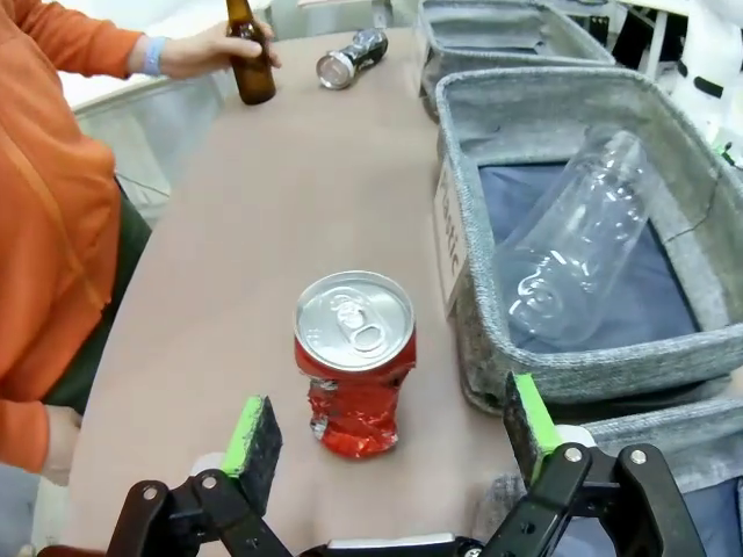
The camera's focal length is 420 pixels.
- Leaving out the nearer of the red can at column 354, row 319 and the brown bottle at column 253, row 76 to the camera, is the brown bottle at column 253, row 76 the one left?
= yes
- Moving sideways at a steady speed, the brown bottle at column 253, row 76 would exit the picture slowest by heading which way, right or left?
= right
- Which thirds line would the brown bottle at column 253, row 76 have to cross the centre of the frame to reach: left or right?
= right
